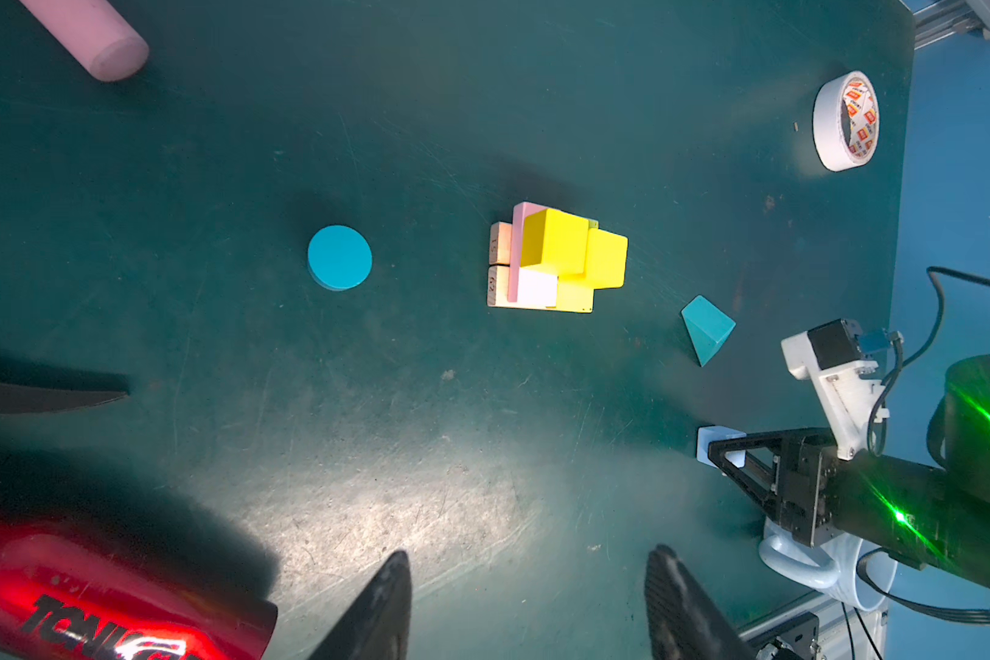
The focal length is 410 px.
Poking the teal house-shape so it drifts away from the tower: left or right side, as the camera sees it? Answer: left
For a viewer looking at a mirror reflection of this photo, which item sits on the right-hand side, the tower or the teal house-shape? Answer: the tower
Suppose a depth sensor read the teal house-shape as exactly as far away as the tower, and the reading for the tower was accurate. Was the reading for the teal house-shape too low or too high? Answer: too low
From the camera's view, is it false that the teal cylinder seen at x=340, y=257 is to the left of the gripper? Answer: no
Lowering the maximum range of a depth filter until one of the teal house-shape or the teal cylinder seen at x=340, y=257 is dropped, which goes first? Answer: the teal house-shape
